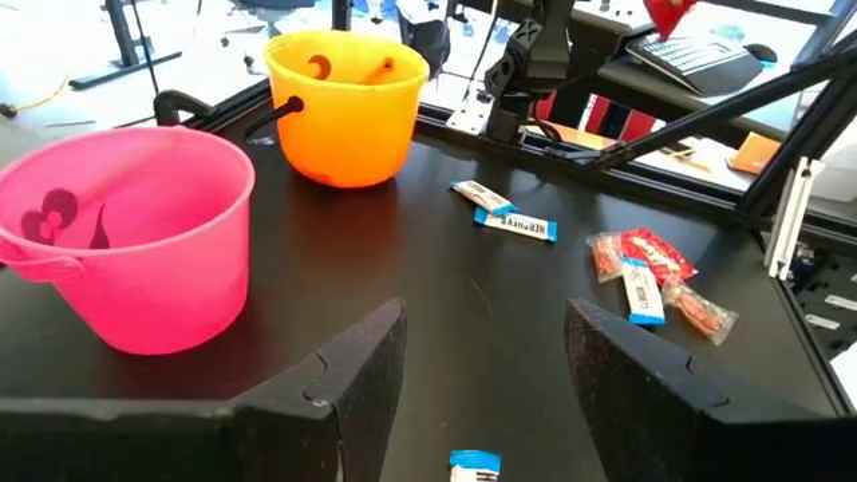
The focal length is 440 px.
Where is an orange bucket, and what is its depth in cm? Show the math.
Position in the image: (335, 122)
Endpoints: (272, 90), (412, 125)
Apparent span = sqrt((412 - 272)^2 + (125 - 90)^2) = 144 px
Actual span ≈ 14.7 cm
Depth = focal length * actual span / apparent span = 440 * 14.7 / 144 = 44.9 cm
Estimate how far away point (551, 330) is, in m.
0.39
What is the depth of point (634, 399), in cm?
7.3
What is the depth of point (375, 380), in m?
0.08
